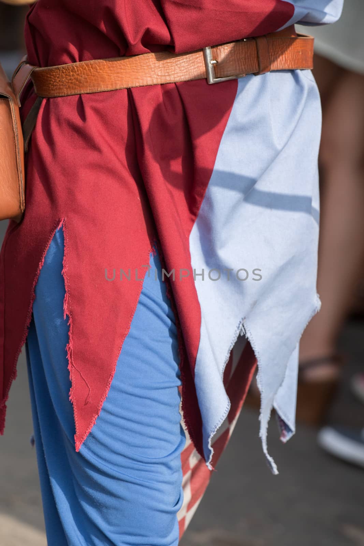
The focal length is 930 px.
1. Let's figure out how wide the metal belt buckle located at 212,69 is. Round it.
about 2 inches
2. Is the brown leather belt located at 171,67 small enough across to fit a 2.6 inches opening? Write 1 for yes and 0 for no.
1
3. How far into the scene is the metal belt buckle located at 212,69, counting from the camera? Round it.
about 45 inches
